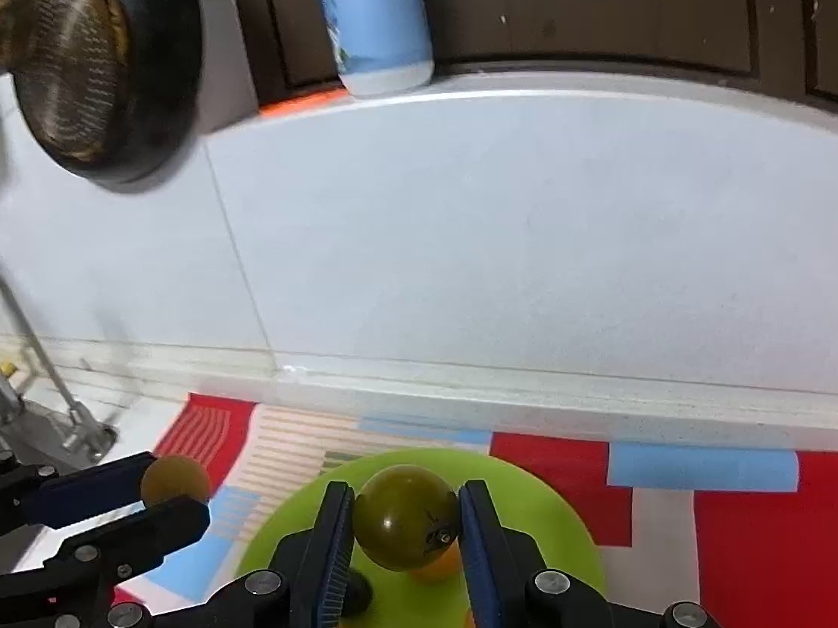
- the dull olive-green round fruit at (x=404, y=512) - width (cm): 2.7
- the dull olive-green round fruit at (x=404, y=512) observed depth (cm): 10.6
